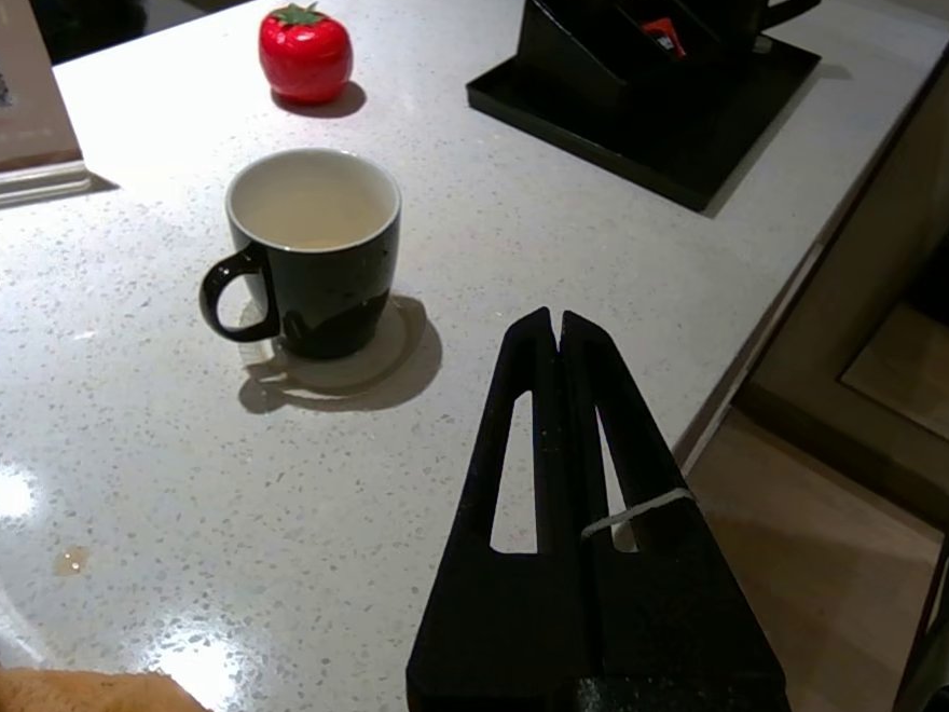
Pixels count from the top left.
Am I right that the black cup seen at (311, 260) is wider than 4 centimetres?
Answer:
Yes.
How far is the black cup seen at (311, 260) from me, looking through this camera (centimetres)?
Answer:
Around 34.8 centimetres.
